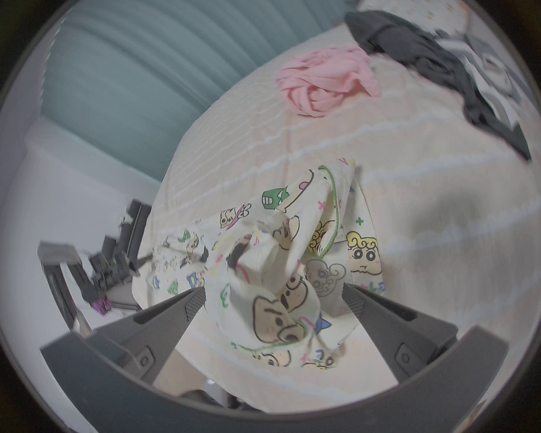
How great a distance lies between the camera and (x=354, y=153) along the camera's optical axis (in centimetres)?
16.4

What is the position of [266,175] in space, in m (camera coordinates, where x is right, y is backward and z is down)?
(-0.006, -0.242, -0.070)

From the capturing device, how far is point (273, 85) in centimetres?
40.6

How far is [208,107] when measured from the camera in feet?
3.760

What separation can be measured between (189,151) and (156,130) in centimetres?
118.4

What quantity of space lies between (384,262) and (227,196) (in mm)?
276

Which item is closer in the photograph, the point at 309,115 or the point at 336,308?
the point at 336,308

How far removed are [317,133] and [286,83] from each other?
0.108 metres

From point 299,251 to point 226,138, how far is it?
17.64 inches

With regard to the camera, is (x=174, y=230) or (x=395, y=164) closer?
(x=395, y=164)

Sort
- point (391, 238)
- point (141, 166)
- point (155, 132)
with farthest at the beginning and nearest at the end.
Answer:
point (141, 166)
point (155, 132)
point (391, 238)

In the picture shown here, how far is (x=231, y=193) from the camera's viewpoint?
11.20 inches

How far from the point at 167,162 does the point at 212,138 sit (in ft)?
5.708

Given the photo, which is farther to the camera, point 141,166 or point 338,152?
point 141,166

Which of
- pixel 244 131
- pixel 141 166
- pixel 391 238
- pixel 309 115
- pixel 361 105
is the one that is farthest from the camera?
pixel 141 166

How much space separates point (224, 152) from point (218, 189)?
13.8 centimetres

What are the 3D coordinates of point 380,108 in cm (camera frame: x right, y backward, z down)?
(16.8, -15.6, -16.4)

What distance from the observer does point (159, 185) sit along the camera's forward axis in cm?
202.0

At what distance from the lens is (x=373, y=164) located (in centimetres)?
14.4

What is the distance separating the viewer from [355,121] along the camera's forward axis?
6.98 inches

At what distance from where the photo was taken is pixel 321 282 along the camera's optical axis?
136 millimetres

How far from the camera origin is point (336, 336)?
105mm

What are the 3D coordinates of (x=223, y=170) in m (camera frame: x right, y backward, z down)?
(-0.118, -0.350, -0.117)
